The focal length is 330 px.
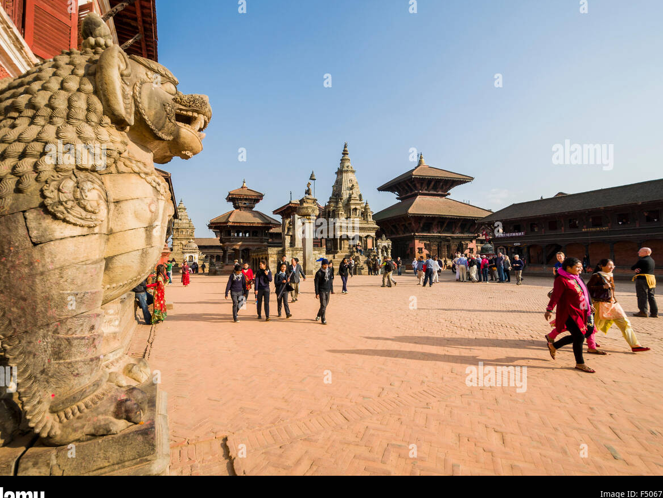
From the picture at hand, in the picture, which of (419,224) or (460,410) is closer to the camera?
(460,410)

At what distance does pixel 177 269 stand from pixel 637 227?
4166cm

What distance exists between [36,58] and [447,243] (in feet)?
127

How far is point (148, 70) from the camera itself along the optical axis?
262 cm

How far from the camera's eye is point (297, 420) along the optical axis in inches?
136

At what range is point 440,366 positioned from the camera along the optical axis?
5.17 m

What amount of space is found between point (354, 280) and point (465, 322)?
50.8ft

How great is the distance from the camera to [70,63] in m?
2.41

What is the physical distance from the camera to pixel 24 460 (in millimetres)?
1879

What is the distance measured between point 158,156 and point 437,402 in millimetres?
4005

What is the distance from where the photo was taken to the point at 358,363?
5346 mm

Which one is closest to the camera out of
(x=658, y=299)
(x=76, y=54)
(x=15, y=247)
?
(x=15, y=247)

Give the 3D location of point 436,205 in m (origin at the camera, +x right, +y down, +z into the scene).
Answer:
(12.78, -5.19, 40.59)

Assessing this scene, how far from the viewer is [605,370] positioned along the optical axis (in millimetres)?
4940

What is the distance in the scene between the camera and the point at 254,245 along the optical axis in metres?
40.9

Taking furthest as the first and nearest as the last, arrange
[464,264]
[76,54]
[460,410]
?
[464,264]
[460,410]
[76,54]

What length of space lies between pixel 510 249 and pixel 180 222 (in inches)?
1611

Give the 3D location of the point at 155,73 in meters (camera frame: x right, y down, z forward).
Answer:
(-1.41, -1.41, 2.67)

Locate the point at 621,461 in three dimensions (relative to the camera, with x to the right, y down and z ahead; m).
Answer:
(2.43, 1.79, 2.76)

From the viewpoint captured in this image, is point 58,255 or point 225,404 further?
point 225,404

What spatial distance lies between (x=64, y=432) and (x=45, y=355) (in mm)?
484

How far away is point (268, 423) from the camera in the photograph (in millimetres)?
3397

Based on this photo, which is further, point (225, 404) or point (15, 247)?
point (225, 404)
